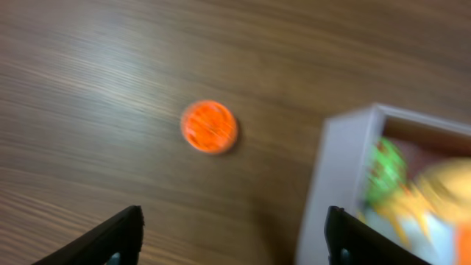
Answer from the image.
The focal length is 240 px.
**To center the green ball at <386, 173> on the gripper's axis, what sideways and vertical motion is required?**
right 0.130 m and down 0.049 m

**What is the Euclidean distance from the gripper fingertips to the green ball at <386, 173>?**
roughly 0.169 m

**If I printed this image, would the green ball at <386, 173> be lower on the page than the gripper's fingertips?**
no

